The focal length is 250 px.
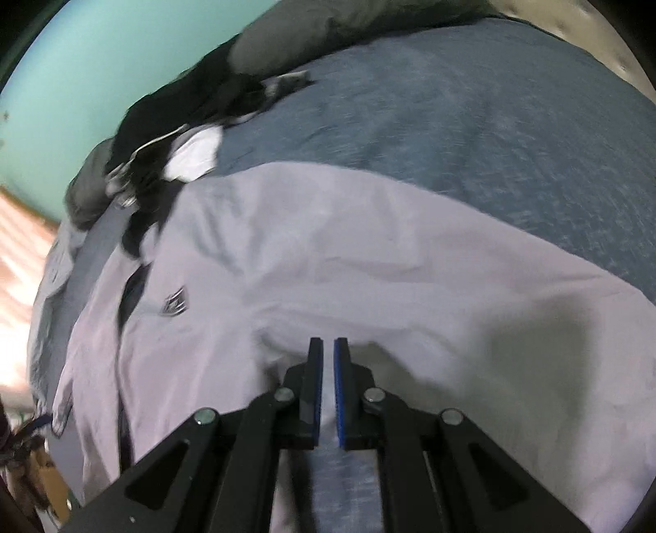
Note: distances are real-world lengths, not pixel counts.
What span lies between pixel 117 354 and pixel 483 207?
0.408 m

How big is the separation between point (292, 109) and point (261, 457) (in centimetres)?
45.9

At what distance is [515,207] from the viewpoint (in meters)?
0.144

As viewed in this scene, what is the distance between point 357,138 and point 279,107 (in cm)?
25.3

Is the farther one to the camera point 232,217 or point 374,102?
point 374,102

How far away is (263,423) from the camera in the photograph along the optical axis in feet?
0.212

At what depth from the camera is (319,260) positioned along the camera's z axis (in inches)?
7.12

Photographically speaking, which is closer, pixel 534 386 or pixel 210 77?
pixel 534 386

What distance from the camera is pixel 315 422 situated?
0.074 meters

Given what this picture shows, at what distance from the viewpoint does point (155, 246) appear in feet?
1.007

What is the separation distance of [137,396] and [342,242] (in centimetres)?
25.1

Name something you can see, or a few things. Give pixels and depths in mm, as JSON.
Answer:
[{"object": "jacket", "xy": [369, 254], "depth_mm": 172}]

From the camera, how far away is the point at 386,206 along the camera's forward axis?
0.176m

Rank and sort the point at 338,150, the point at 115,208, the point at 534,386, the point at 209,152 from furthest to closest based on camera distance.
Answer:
the point at 115,208 > the point at 209,152 > the point at 338,150 > the point at 534,386

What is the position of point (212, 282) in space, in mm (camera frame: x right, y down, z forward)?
(-98, 2, 200)

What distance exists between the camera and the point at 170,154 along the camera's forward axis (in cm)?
46.5

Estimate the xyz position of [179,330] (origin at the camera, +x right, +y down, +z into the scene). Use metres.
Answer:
(-0.132, 0.044, 0.194)

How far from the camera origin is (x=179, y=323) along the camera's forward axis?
0.648 ft
